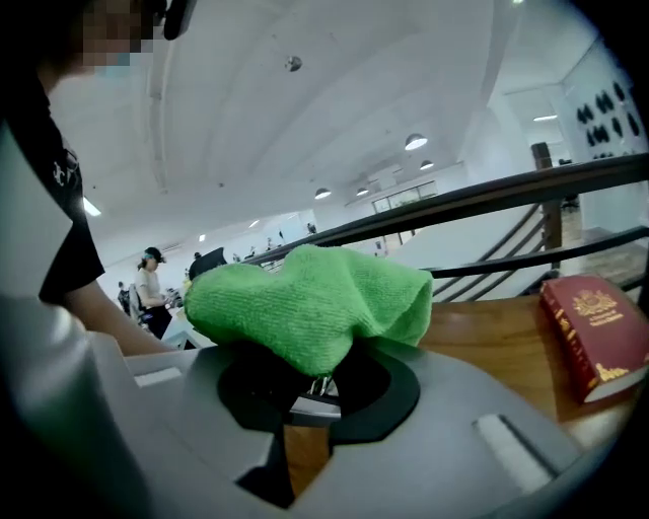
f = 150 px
Prompt: What depth would a depth sensor at the camera report for the spot at pixel (196, 196)? Give it in feet. Roughly is fine. Digits only.
Response: 9

Prompt: Tell me the distance from the viewpoint to the spot at pixel (270, 176). Give it in feet. Roughly is fine. Digits only.
Response: 14

Prompt: As seen in the photo, which lies farther from the camera: the spot at pixel (321, 144) or the spot at pixel (230, 151)?
Response: spot at pixel (321, 144)

Prompt: dist the spot at pixel (270, 176) to the spot at pixel (196, 196)? Give it in feet. Roughly is fine. Digits only.
Response: 7

